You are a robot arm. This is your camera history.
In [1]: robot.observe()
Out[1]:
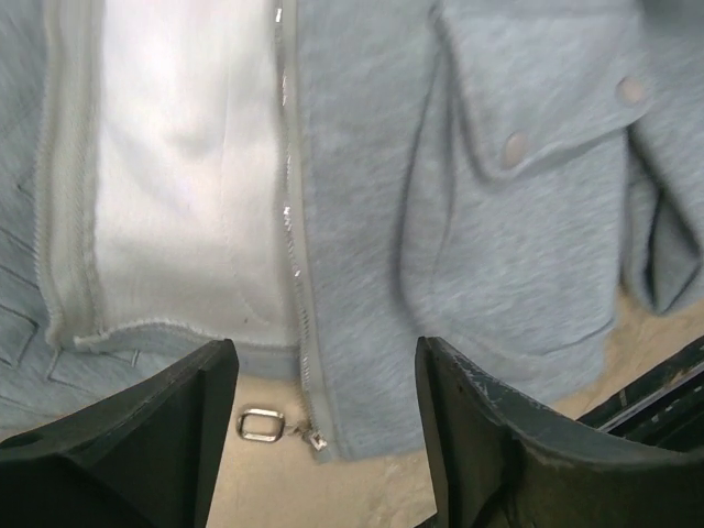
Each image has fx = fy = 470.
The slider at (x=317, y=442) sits 25.0 cm from the camera.
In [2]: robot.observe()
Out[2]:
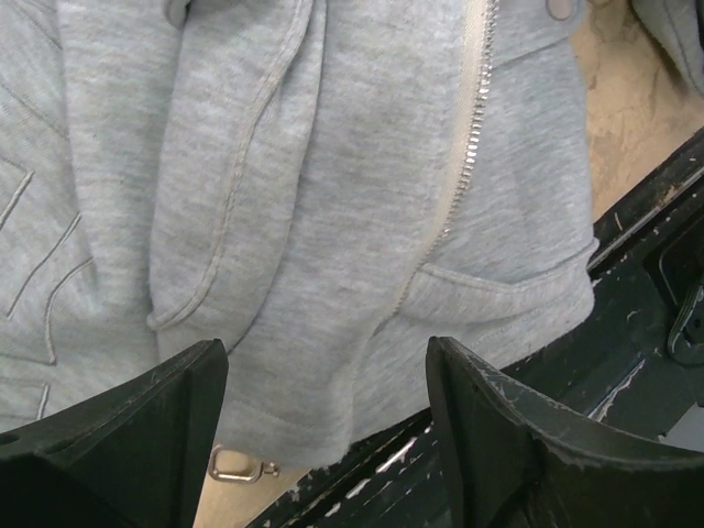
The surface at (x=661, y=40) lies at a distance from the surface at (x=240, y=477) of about 35.8 cm.
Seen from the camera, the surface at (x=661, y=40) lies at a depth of 30.3 cm.
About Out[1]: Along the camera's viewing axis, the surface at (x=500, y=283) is 24.1 cm out.
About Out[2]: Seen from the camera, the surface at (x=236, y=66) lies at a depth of 13.3 cm.
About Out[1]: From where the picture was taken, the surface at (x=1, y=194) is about 17.6 cm away.
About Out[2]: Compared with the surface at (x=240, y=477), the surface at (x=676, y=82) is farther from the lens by 11.7 cm.
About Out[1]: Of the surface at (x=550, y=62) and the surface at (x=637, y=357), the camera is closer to the surface at (x=550, y=62).
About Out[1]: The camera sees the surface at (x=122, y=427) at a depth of 7.9 cm.
